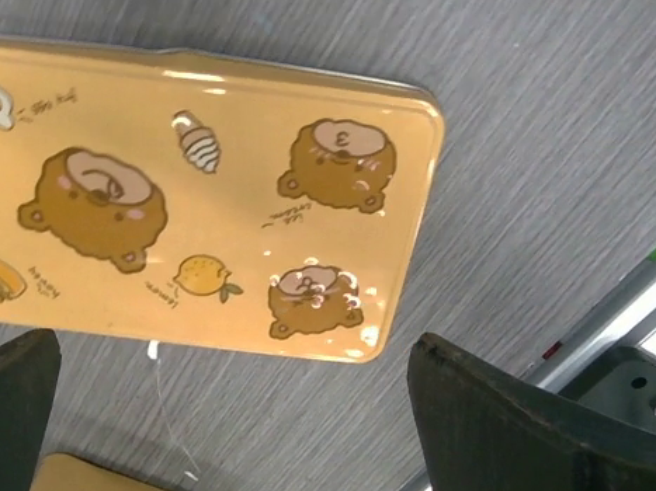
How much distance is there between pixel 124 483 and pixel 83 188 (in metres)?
0.167

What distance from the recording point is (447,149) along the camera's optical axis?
23.7cm

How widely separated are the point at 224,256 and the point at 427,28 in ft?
0.360

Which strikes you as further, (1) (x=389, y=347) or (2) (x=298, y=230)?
(1) (x=389, y=347)

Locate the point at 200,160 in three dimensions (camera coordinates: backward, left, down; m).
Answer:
(-0.218, 0.047, -0.031)

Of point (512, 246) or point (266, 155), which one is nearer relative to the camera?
point (266, 155)

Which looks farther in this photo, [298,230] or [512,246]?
[512,246]

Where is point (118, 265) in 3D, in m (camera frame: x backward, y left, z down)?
(-0.236, 0.084, 0.008)

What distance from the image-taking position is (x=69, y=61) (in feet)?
0.651

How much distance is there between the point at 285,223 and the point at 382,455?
0.469 feet

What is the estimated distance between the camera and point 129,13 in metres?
0.206

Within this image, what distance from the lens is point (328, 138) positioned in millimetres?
217

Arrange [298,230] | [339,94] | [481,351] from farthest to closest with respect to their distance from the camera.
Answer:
[481,351], [298,230], [339,94]

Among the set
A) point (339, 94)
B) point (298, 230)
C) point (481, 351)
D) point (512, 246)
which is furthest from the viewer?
point (481, 351)

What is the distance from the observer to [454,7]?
0.705 feet

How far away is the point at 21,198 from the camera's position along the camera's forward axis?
0.220 meters

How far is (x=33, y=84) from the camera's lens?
20.1 cm

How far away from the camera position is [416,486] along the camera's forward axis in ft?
1.045

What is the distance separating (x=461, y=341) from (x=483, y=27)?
13.1 cm

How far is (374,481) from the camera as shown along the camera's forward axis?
0.316m

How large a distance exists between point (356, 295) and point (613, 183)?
0.346 feet

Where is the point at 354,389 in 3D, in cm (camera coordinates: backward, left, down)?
(-28.7, -1.2, 6.7)

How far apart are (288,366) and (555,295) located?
11.8cm
